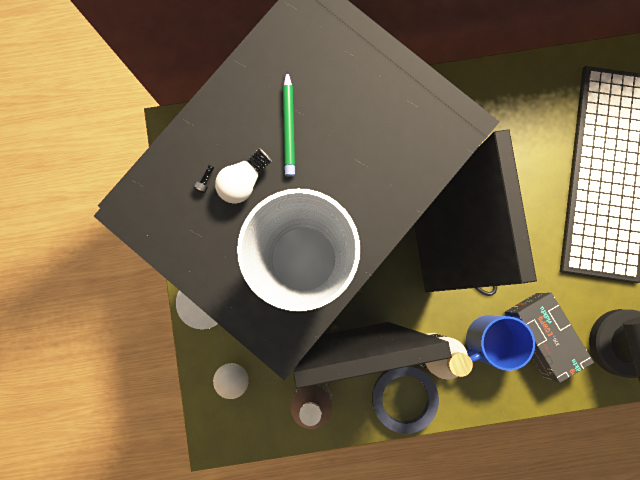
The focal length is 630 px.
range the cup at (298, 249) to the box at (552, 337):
60 centimetres
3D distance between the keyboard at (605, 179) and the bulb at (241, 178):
77 centimetres
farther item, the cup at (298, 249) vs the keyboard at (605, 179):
The keyboard
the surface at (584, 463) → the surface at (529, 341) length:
93 centimetres
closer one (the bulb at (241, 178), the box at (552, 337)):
The bulb
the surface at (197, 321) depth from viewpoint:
106 centimetres
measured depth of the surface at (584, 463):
168 centimetres
